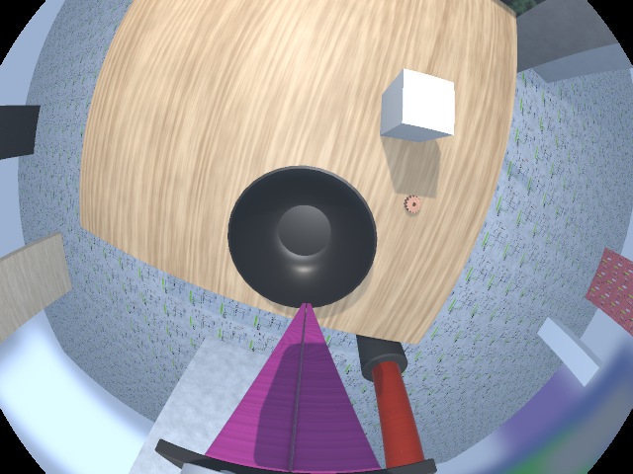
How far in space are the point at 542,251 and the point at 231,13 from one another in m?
2.036

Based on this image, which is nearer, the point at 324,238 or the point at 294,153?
the point at 294,153

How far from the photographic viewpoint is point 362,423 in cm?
164.7

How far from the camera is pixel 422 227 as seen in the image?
291 mm

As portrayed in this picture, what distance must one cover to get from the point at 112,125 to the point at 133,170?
115 mm

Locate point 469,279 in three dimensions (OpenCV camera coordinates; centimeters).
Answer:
(93.0, 26.2, 112.7)

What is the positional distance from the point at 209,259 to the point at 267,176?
0.585 feet

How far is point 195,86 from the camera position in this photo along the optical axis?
0.786 feet

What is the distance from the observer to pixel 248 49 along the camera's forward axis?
0.733ft

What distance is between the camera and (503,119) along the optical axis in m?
0.231

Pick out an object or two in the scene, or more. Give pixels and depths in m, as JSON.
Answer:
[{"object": "bowl", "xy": [302, 236], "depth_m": 0.298}, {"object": "block", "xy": [417, 108], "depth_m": 0.167}, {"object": "gear", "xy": [412, 206], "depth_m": 0.274}]

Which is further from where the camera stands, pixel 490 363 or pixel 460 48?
pixel 490 363

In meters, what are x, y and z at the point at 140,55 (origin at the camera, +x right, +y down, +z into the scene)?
(-0.311, -0.322, 0.213)

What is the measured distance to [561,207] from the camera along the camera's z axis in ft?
3.076

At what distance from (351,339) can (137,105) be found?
56.42 inches

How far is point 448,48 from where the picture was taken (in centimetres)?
20.5

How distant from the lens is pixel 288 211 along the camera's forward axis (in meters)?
0.288

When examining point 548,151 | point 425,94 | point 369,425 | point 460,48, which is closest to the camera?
point 425,94
